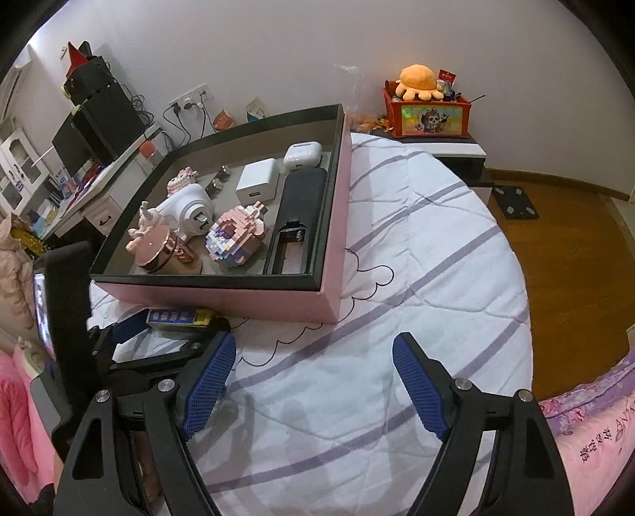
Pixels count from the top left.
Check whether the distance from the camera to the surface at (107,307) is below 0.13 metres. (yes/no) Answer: No
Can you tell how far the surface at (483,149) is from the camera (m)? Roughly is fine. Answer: 0.96
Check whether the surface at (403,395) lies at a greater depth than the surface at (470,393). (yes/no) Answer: Yes
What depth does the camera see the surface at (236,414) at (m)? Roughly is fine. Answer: 0.14
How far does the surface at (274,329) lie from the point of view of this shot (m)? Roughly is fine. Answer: 0.17
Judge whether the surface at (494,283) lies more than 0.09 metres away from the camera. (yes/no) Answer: Yes
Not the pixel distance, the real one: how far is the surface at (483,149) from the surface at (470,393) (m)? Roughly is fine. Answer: 1.43
